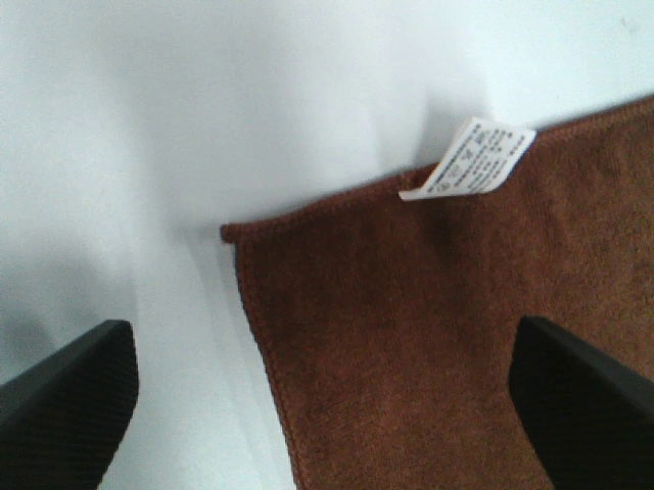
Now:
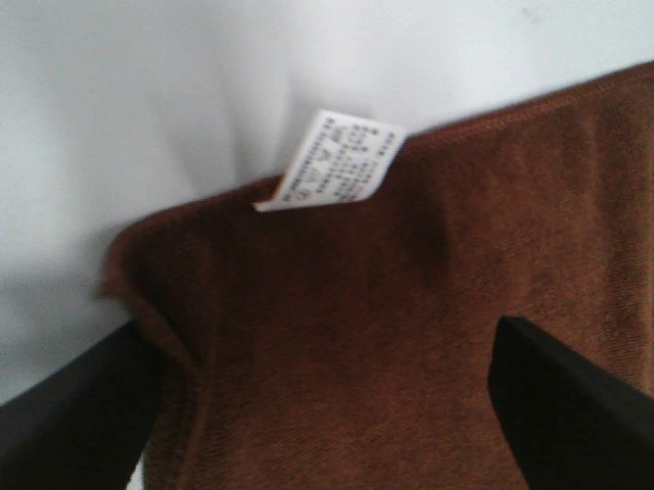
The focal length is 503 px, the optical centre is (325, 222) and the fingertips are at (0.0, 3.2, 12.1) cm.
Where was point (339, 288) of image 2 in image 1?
[466, 268]
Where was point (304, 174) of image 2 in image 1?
[447, 170]
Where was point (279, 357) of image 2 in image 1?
[416, 325]
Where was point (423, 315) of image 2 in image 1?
[537, 297]
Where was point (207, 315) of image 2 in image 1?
[357, 286]
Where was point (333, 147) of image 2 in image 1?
[475, 148]
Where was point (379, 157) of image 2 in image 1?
[509, 156]
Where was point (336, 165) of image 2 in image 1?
[474, 163]
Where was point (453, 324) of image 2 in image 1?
[563, 306]
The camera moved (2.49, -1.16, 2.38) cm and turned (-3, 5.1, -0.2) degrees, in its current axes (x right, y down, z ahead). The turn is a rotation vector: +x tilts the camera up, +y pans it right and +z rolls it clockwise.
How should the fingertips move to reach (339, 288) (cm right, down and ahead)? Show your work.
In image 1: (466, 268)
Lens distortion: small
Corrected for the turn = (466, 268) rotated by (3, -5.1, 0.2) degrees = (418, 241)
Disparity in x = 418 − 339 = 79 px
Pixels from centre = 418 − 325 = 93 px
Depth = (focal length × move right − pixels from centre × move ahead) ÷ disparity = (503 × 2.49 − 93 × 2.38) ÷ 79 = (1252.47 − 221.34) ÷ 79 = 1031.13 ÷ 79 = 13.1 cm
Right of the camera = (x − centre x) × depth ÷ focal length = (339 − 325) × 13.1 ÷ 503 = 0.4 cm
Down from the camera = (y − centre y) × depth ÷ focal length = (288 − 222) × 13.1 ÷ 503 = 1.7 cm
Offset = (right, down, depth) − fingertips = (0.4, 1.7, 13.1) − (0.0, 3.2, 12.1) = (0.4, -1.5, 1.0) cm
Is that point where the fingertips would close? maybe
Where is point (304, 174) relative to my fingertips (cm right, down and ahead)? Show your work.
In image 1: (447, 170)
Lens distortion: small
Corrected for the turn = (447, 170) rotated by (3, -5.1, 0.2) degrees = (401, 145)
Disparity in x = 401 − 304 = 97 px
Pixels from centre = 401 − 325 = 76 px
Depth = (focal length × move right − pixels from centre × move ahead) ÷ disparity = (503 × 2.49 − 76 × 2.38) ÷ 97 = (1252.47 − 180.88) ÷ 97 = 1071.59 ÷ 97 = 11.0 cm
Right of the camera = (x − centre x) × depth ÷ focal length = (304 − 325) × 11.0 ÷ 503 = -0.5 cm
Down from the camera = (y − centre y) × depth ÷ focal length = (174 − 222) × 11.0 ÷ 503 = -1.0 cm
Offset = (right, down, depth) − fingertips = (-0.5, -1.0, 11.0) − (0.0, 3.2, 12.1) = (-0.5, -4.2, -1.1) cm
Is that point where the fingertips would close? no
